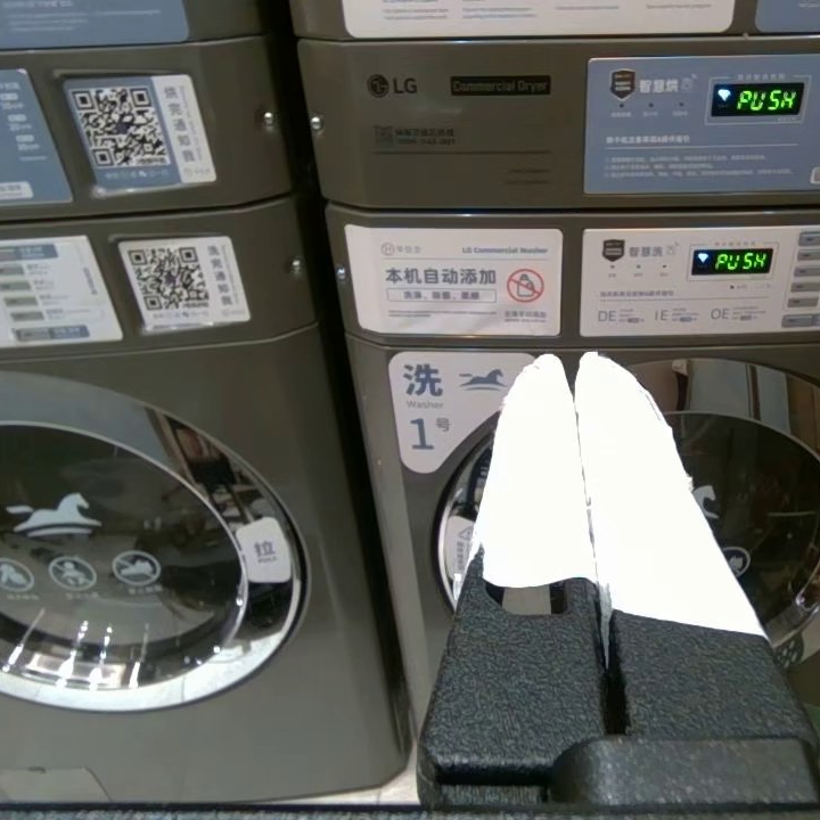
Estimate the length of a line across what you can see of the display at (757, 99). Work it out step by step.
Real span ≈ 6.7 cm
Edges: (712, 100), (802, 99)
Span in pixels = √((802 - 712)² + (100 - 99)²) = 90 px
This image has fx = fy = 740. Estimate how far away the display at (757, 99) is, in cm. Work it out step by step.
Depth = focal length · real span / span in pixels = 740 · 6.7 / 90 = 55.1 cm
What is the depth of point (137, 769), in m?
1.081
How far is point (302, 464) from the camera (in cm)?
79.9
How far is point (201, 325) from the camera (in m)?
0.685
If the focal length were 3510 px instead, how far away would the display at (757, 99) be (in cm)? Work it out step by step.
Depth = focal length · real span / span in pixels = 3510 · 6.7 / 90 = 261.3 cm
